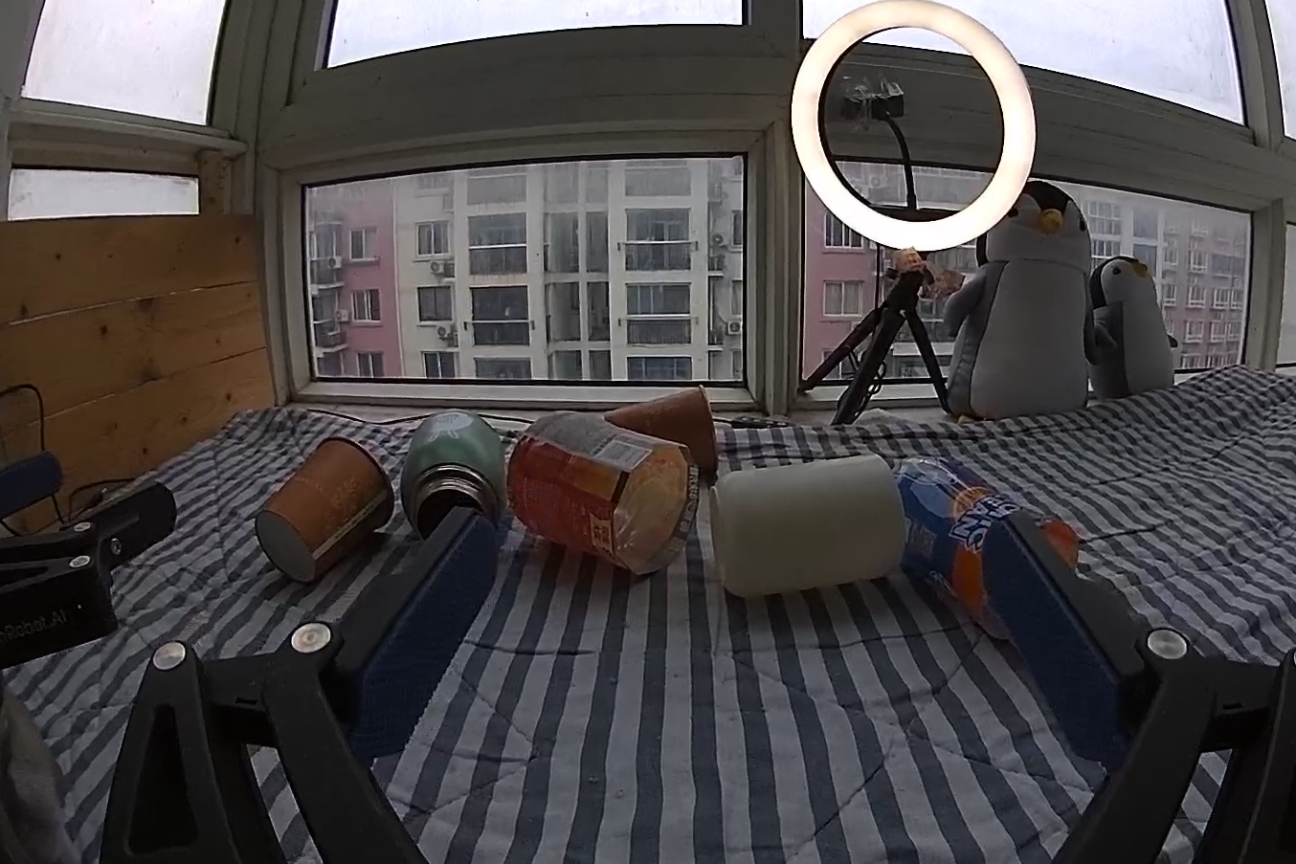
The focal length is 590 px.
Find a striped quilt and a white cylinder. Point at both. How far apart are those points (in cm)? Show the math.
Striped quilt: at (619, 749), depth ≈ 19.1 cm
White cylinder: at (811, 524), depth ≈ 29.9 cm
Offset across the image ≈ 10.8 cm
Depth offset = 29.9 - 19.1 = 10.8 cm
Distance = √(offset across the image² + depth offset²) = √(10.8² + 10.8²) = 15.3 cm
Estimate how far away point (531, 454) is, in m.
0.338
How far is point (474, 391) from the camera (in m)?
0.719
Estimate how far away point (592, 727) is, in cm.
20.2
